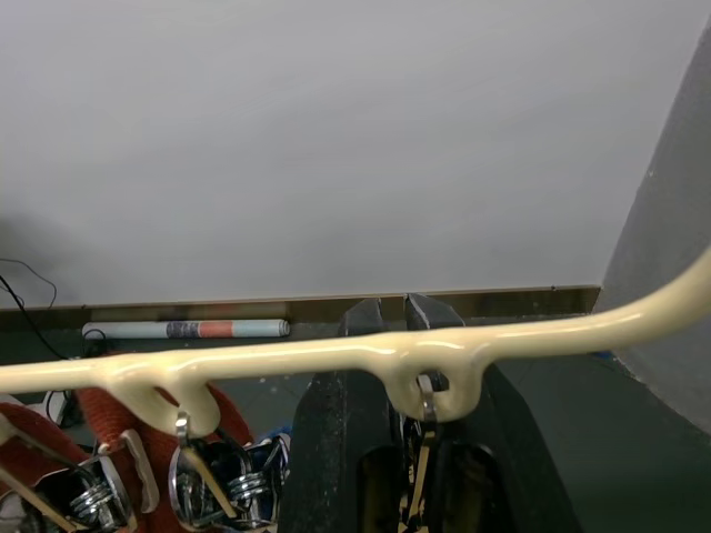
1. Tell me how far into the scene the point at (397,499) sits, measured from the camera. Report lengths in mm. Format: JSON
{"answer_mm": 65}
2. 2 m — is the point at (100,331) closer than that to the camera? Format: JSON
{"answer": true}
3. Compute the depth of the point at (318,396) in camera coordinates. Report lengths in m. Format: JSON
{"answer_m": 0.067}
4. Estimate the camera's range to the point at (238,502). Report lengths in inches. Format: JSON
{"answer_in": 3.3}
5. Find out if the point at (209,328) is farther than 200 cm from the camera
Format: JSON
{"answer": false}
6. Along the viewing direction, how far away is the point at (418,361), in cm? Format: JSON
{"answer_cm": 6.2}
